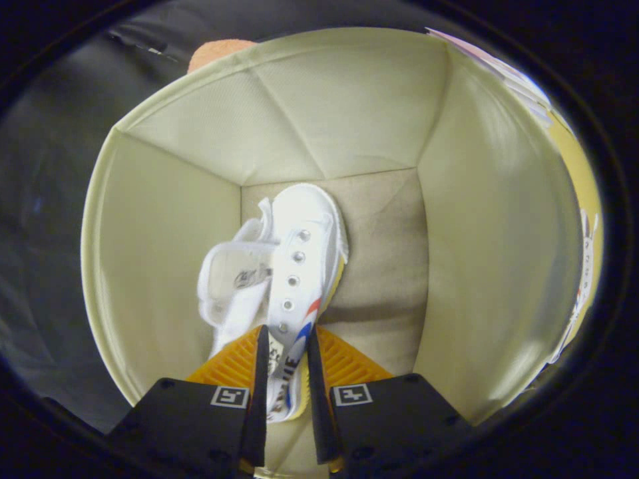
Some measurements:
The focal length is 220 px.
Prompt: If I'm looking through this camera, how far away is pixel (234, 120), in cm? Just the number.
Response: 10.2

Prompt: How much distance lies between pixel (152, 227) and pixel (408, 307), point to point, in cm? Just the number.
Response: 22.4

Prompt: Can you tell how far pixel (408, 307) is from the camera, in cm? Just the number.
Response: 18.7

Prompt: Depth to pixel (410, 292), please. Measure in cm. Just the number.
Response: 18.6

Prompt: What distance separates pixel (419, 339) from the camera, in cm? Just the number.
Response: 18.5

